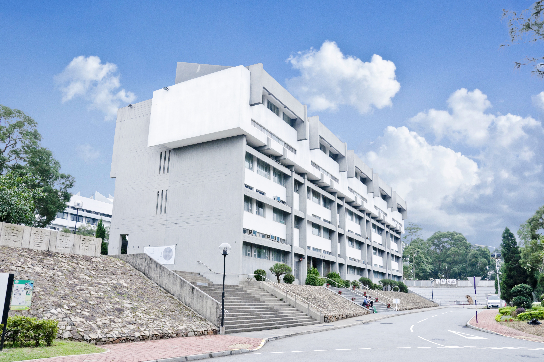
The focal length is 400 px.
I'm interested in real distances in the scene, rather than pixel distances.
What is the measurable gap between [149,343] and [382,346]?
8.98m

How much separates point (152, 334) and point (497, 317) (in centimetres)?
2453

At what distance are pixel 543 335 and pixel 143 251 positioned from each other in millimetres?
30496

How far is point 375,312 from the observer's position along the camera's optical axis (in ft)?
128

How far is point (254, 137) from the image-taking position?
34.9m

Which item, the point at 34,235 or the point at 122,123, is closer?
the point at 34,235

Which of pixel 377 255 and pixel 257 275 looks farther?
pixel 377 255

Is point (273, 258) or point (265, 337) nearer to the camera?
point (265, 337)

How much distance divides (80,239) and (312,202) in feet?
97.1

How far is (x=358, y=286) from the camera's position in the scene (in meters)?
50.9

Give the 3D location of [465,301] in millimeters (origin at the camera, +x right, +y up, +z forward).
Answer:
(38565, -24015, 79877)

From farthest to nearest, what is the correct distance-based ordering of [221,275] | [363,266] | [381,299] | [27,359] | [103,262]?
[363,266] > [381,299] > [221,275] > [103,262] > [27,359]

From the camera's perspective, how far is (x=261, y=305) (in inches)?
1021

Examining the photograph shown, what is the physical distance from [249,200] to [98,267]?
54.9ft

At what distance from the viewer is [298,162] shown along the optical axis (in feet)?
140

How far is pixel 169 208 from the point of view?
3640 cm

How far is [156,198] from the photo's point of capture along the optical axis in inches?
1487

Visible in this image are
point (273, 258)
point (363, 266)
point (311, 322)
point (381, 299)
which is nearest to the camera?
point (311, 322)

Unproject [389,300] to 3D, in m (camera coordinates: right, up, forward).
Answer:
(14.75, -14.95, 50.35)

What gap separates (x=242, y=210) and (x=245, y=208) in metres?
1.97

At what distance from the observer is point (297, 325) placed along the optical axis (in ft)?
81.6

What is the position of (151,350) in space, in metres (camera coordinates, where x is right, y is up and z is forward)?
(-3.94, -5.55, 13.13)

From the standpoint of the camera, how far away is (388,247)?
7488 cm
